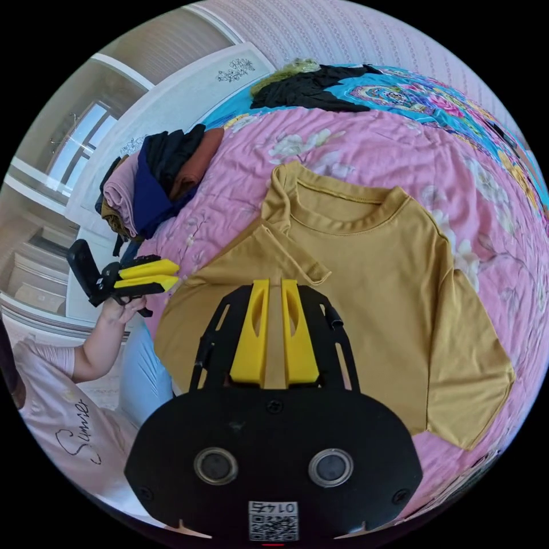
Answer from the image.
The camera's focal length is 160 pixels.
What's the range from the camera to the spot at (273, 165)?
That's 279 mm.
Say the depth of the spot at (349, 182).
Depth: 210 mm.
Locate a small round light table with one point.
This photo doesn't show any small round light table.
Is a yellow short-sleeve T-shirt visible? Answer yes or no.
Yes
